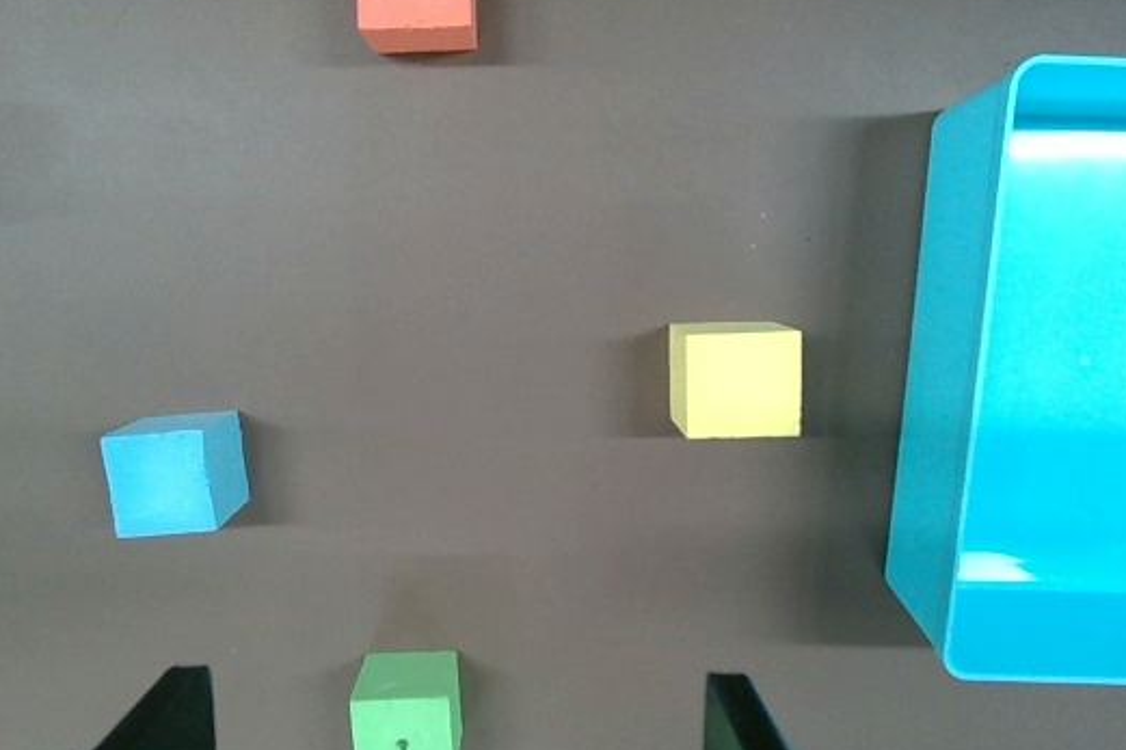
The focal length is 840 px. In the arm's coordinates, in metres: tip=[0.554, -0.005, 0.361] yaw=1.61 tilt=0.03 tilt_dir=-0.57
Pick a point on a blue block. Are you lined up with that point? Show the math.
Blue block: at (173, 467)
Going straight down, the gripper lands at: (509, 398)
Offset right in the image ~ -0.190 m
Offset up in the image ~ -0.030 m
Image right, in the arm's axes = (cos(yaw), sin(yaw)) = (cos(1.61), sin(1.61)) = (-0.039, 0.999)
Image up, in the arm's axes = (-sin(yaw), cos(yaw)) = (-0.999, -0.039)
Move = offset right * image right + offset up * image up = -0.190 * (-0.039, 0.999) + (-0.030) * (-0.999, -0.039) = (0.037, -0.189) m
Target = tip + move = (0.554, -0.005) + (0.037, -0.189) = (0.591, -0.194) m
Length of the move = sqrt(0.037**2 + (-0.189)**2) = 0.193 m
Lined up (within 0.02 m)? 0.193 >= 0.02, so no
